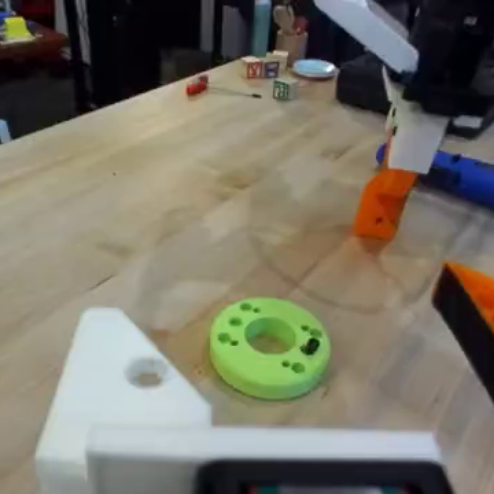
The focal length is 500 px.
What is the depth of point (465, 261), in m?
0.486
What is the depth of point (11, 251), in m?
0.475
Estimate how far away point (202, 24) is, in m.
2.761
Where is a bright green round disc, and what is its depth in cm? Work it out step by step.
Position in the image: (268, 336)
Edges: (210, 348), (330, 348)
Size in the image = 330 - 210 = 120 px
Actual size ~ 8.6 cm
Depth = focal length * actual size / size in the image = 500 * 8.6 / 120 = 35.8 cm
